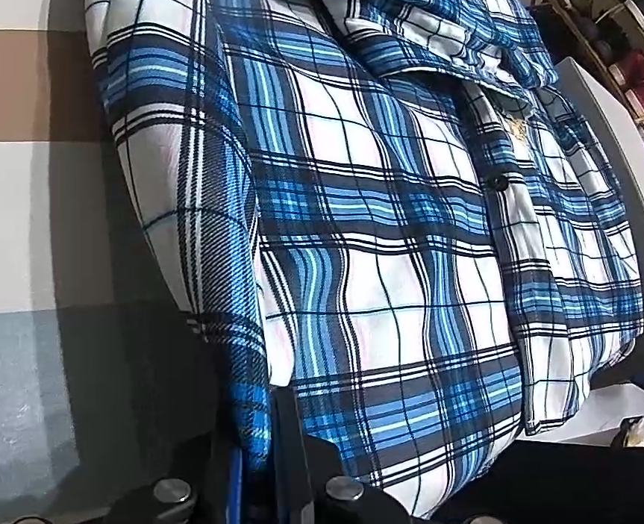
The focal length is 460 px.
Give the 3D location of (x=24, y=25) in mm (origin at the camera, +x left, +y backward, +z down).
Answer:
(103, -126, -89)

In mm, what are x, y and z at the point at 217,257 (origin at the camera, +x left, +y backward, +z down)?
(24, -103, -1)

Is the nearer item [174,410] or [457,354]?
[174,410]

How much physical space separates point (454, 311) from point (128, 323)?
0.132 metres

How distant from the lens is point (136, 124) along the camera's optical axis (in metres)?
0.110

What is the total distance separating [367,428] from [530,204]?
0.156 m

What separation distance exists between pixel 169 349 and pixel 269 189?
63 mm

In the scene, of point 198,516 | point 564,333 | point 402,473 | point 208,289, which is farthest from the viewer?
point 564,333

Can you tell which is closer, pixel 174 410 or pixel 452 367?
pixel 174 410

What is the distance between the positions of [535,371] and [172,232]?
0.603 ft

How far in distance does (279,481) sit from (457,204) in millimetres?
168

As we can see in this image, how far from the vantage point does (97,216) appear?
12.3 centimetres

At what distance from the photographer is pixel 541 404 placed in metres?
0.204

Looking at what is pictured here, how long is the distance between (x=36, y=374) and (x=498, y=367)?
7.27 inches

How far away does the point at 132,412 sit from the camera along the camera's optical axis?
11.2 centimetres

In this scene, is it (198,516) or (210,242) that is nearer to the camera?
(198,516)

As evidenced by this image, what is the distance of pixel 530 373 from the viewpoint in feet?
0.672

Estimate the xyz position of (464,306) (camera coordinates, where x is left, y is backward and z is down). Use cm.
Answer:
(-6.3, -19.6, 1.9)

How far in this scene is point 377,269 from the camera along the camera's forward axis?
0.172 m

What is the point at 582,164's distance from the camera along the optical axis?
34.5 cm

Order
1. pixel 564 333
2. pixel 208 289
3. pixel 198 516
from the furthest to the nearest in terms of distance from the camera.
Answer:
1. pixel 564 333
2. pixel 208 289
3. pixel 198 516

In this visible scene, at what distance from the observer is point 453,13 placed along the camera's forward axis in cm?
23.4

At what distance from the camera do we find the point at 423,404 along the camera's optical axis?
6.43 inches
